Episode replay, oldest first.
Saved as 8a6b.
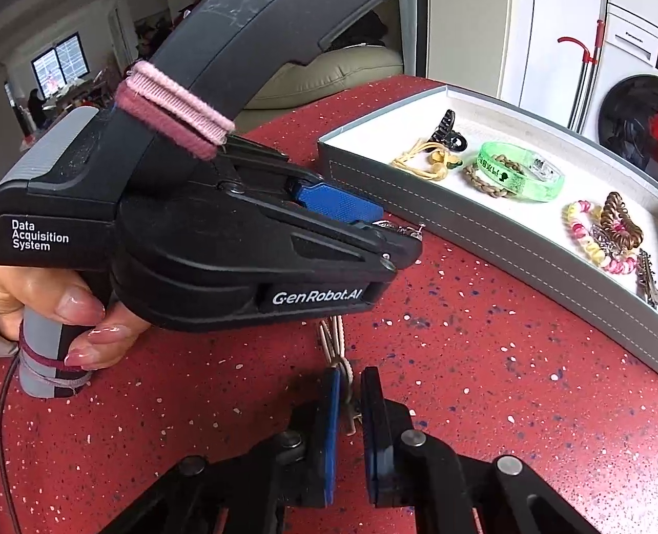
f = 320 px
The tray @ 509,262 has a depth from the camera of 6in.
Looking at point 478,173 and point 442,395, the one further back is point 478,173.
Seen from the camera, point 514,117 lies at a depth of 10in.
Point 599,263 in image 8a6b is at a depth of 6in.
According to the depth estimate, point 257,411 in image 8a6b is 5in from the camera.
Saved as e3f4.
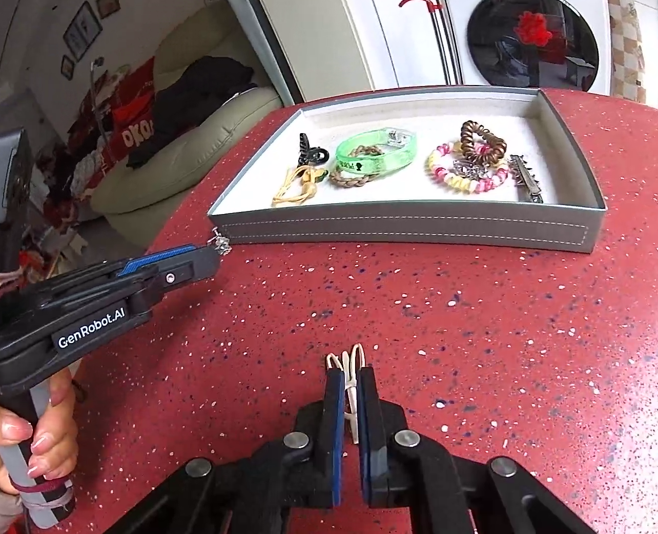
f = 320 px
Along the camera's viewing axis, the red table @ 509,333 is 5in out.
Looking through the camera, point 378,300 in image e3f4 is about 7in away.
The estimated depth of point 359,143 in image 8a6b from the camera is 9in.
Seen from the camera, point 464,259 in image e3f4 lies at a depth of 7in.
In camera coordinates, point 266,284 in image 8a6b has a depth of 3in.
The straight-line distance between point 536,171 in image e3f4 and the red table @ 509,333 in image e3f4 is 6in.
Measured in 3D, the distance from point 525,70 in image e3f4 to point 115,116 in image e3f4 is 85in.
